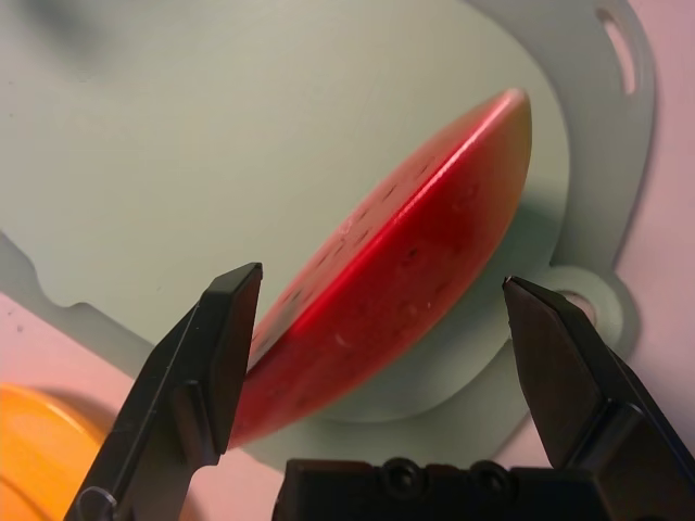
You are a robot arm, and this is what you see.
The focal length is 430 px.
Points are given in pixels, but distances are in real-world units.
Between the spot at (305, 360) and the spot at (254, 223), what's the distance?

78 millimetres

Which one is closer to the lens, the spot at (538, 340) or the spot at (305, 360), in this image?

the spot at (538, 340)

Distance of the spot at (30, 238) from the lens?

236 millimetres

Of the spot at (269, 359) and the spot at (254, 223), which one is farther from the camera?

the spot at (254, 223)

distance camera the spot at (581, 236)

155 millimetres

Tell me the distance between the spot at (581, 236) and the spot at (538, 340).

70 millimetres

